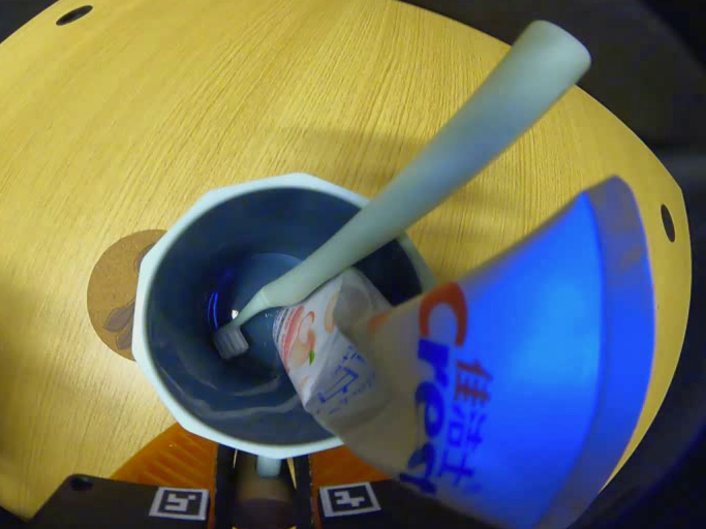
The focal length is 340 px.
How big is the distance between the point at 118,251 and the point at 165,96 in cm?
14.7

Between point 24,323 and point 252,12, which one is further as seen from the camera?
point 252,12

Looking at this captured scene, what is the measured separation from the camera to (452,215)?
223mm

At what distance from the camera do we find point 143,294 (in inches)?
3.04

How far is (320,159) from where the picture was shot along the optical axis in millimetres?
212

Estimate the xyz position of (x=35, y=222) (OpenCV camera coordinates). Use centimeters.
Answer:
(-22.8, -3.6, 15.7)

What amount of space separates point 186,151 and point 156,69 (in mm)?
116

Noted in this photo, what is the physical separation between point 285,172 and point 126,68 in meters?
0.201

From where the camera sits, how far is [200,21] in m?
0.223

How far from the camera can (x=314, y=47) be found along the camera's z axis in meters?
0.236

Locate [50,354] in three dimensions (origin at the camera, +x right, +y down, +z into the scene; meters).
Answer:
(-0.198, 0.075, 0.145)

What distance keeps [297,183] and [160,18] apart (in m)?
0.348

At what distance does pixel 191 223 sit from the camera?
0.087 metres

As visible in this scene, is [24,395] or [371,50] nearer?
[24,395]

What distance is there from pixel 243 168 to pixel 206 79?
0.108 metres

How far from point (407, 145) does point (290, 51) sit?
0.142 m

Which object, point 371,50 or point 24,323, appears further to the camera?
point 371,50

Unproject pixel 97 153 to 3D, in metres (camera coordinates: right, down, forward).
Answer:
(-0.183, -0.097, 0.178)

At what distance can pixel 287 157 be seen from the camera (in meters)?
0.208

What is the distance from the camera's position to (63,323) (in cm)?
15.3

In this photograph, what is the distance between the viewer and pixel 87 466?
134mm
